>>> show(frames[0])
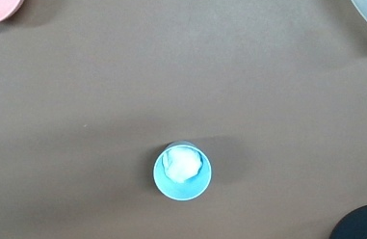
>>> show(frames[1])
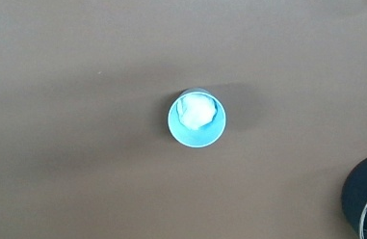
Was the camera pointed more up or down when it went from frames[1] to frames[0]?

Up.

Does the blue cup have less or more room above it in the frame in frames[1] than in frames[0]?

Less.

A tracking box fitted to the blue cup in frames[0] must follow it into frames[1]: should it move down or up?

Up.

